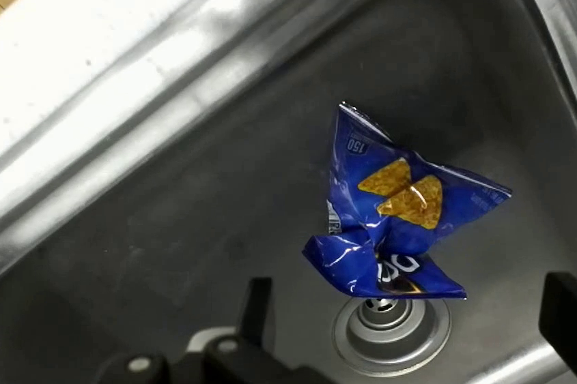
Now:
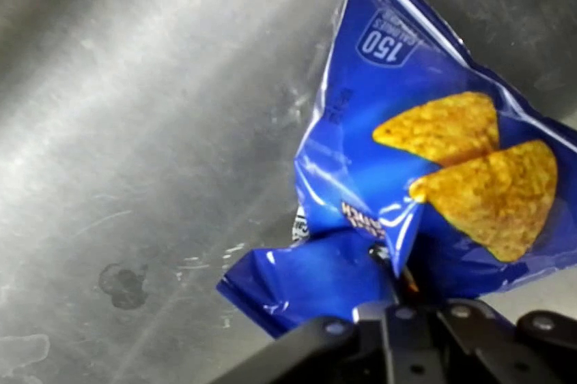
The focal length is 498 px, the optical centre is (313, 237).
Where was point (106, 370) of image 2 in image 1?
[217, 295]
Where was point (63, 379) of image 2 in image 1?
[192, 299]
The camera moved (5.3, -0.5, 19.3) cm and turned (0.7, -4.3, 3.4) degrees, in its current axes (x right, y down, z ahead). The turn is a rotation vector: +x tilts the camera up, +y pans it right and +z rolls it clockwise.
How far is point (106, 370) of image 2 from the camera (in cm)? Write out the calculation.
In image 1: (217, 295)
Lens distortion: small
With the camera's turn undone = (217, 295) rotated by (-0.7, 4.3, -3.4) degrees = (259, 305)
Disparity in x = 259 - 106 = 153 px
Pixels from centre = 259 - 313 = -54 px
Depth = (focal length · move right - pixels from centre · move ahead) / disparity = (498 · 5.3 - (-54) · 19.3) / 153 = (2639.4 - (-1042.2)) / 153 = 3681.6 / 153 = 24.1 cm
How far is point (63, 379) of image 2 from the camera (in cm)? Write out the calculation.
In image 1: (192, 299)
Lens distortion: small
With the camera's turn undone = (192, 299) rotated by (-0.7, 4.3, -3.4) degrees = (235, 310)
Disparity in x = 235 - 63 = 172 px
Pixels from centre = 235 - 313 = -78 px
Depth = (focal length · move right - pixels from centre · move ahead) / disparity = (498 · 5.3 - (-78) · 19.3) / 172 = (2639.4 - (-1505.4)) / 172 = 4144.8 / 172 = 24.1 cm
